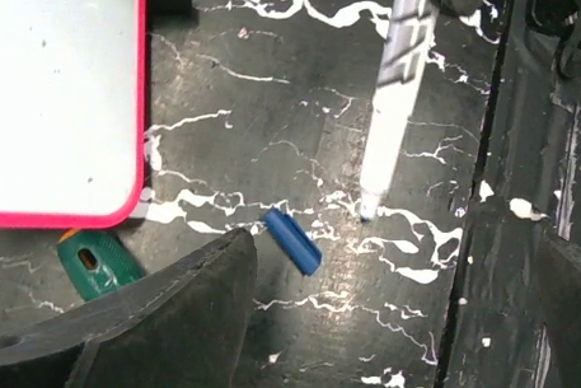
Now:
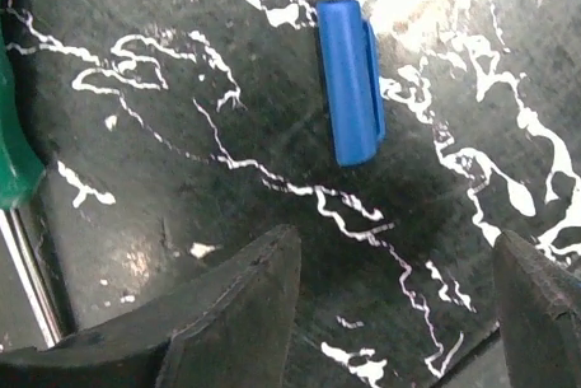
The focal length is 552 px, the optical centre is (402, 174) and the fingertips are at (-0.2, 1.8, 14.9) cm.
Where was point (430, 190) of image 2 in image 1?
[360, 267]
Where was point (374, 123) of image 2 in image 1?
[314, 251]
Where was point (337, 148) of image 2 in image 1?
[305, 271]
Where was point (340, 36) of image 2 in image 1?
[277, 224]
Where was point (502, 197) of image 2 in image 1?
[397, 251]
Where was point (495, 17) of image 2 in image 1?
[335, 180]
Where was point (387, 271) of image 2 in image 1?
[367, 319]
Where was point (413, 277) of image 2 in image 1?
[383, 315]
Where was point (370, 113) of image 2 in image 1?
[309, 247]
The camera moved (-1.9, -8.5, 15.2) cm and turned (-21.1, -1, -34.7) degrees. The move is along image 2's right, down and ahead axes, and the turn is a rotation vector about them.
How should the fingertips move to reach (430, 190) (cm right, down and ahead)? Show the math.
Same point in image 1: (360, 267)
Lens distortion: small
With the camera's turn undone = (360, 267) rotated by (21.1, 1, 34.7) degrees = (384, 35)
Disparity in y = 35 - 190 = -155 px
Pixels from centre = 35 - 174 = -139 px
Depth = (focal length × move down - pixels from centre × move ahead) / disparity = (552 × (-8.5) - (-139) × 15.2) / (-155) = (-4692 - (-2112.8)) / (-155) = -2579.2 / (-155) = 16.6 cm
Right of the camera = (x - centre x) × depth / focal length = (430 - 402) × 16.6 / 552 = 0.8 cm
Down from the camera = (y - centre y) × depth / focal length = (190 - 174) × 16.6 / 552 = 0.5 cm
Offset = (right, down, depth) - fingertips = (0.8, 0.5, 16.6) - (-0.2, 1.8, 14.9) = (1.0, -1.3, 1.7) cm
Between the fingers? no
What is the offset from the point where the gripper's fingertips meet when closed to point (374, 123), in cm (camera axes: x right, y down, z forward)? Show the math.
Same point in image 1: (314, 251)
Lens distortion: small
With the camera's turn undone = (314, 251) rotated by (21.1, 1, 34.7) degrees = (353, -6)
Disparity in y = -6 - 123 = -129 px
Pixels from centre = -6 - 174 = -180 px
Depth = (focal length × move down - pixels from centre × move ahead) / disparity = (552 × (-8.5) - (-180) × 15.2) / (-129) = (-4692 - (-2736)) / (-129) = -1956 / (-129) = 15.2 cm
Right of the camera = (x - centre x) × depth / focal length = (374 - 402) × 15.2 / 552 = -0.8 cm
Down from the camera = (y - centre y) × depth / focal length = (123 - 174) × 15.2 / 552 = -1.4 cm
Offset = (right, down, depth) - fingertips = (-0.8, -1.4, 15.2) - (-0.2, 1.8, 14.9) = (-0.6, -3.2, 0.3) cm
Between the fingers? no
